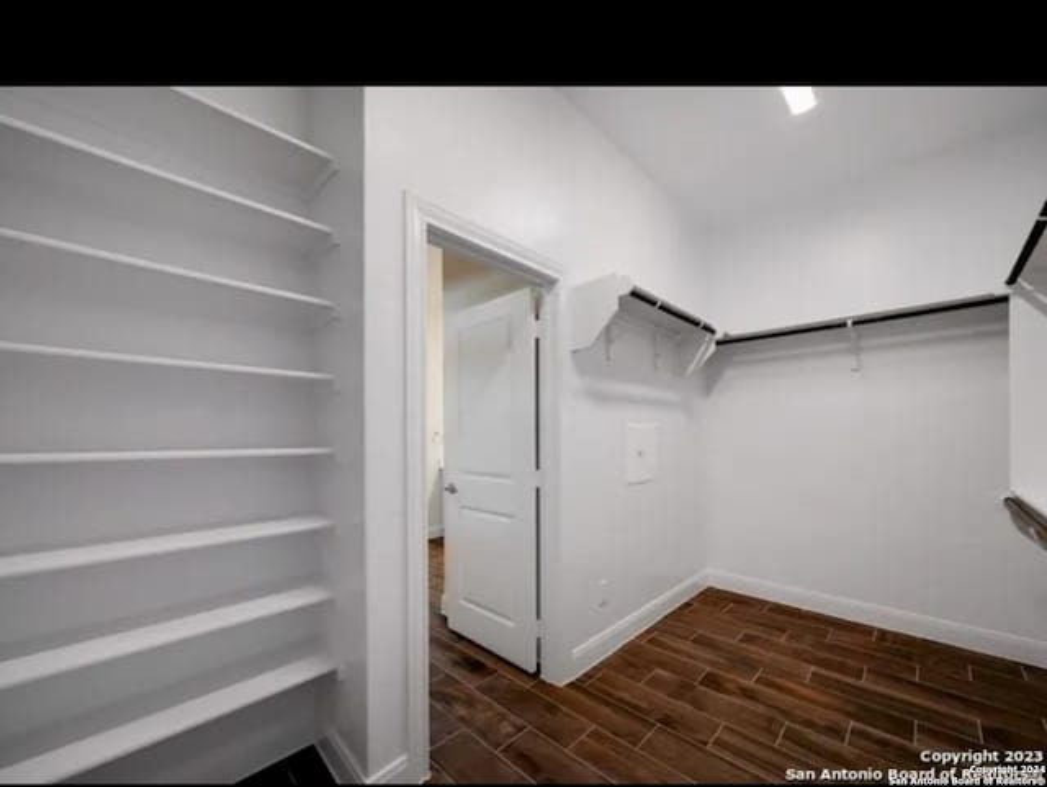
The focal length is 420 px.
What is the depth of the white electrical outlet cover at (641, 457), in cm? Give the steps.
Opposite edges: (640, 422), (640, 483)
Actual size ~ 38.2 cm
Size in the image = 483 - 422 = 61 px
Depth = focal length * actual size / size in the image = 420 * 38.2 / 61 = 263.0 cm
